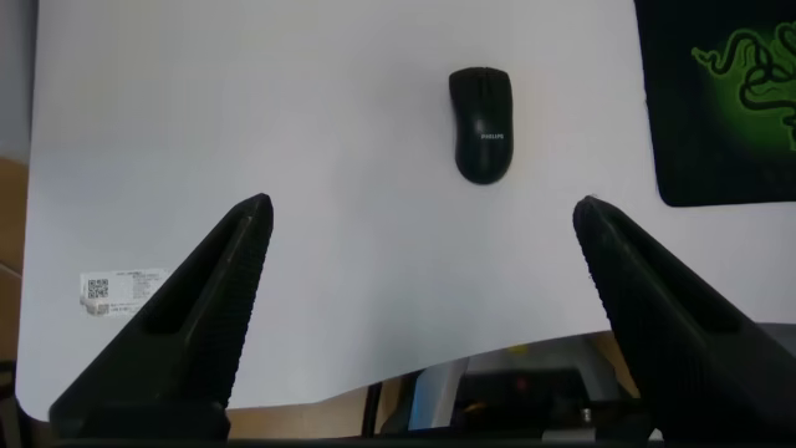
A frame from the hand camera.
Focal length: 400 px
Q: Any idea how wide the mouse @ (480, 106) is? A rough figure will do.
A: 5cm.
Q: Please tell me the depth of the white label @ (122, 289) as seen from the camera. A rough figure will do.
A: 35cm.
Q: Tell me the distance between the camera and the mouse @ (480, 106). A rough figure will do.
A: 36cm.
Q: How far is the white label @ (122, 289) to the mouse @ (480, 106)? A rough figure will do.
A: 36cm.
